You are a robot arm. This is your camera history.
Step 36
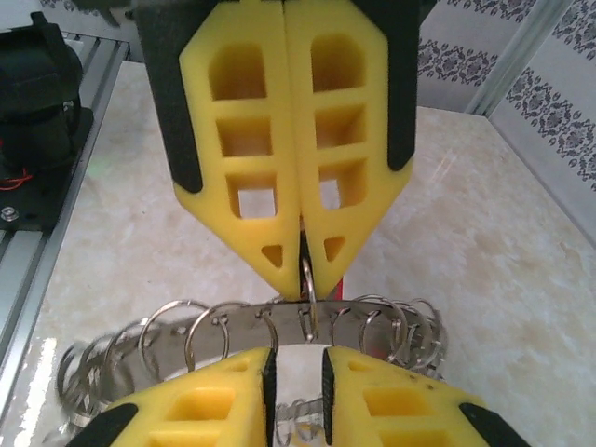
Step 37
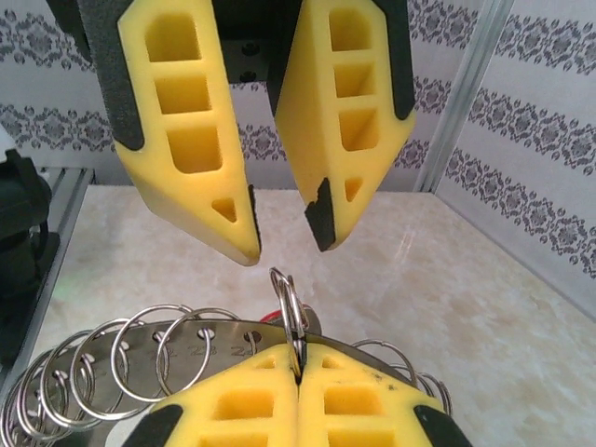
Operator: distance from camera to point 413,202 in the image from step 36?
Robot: Around 51.4 cm.
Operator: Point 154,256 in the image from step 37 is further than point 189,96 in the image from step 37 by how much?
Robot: I'd say 39.4 cm.
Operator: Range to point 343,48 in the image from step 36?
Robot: It's about 7.4 cm away.
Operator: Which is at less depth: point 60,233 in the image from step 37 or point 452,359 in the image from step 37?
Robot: That would be point 452,359 in the image from step 37.
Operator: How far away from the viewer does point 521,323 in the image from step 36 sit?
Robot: About 41.5 cm.
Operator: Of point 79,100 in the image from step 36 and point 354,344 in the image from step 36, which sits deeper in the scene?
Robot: Point 79,100 in the image from step 36 is the farther one.
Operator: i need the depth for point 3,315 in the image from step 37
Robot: Its depth is about 35.2 cm.
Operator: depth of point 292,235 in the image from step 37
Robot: It's roughly 58.5 cm from the lens.
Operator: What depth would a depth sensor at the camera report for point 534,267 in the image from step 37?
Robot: Close to 65.6 cm.
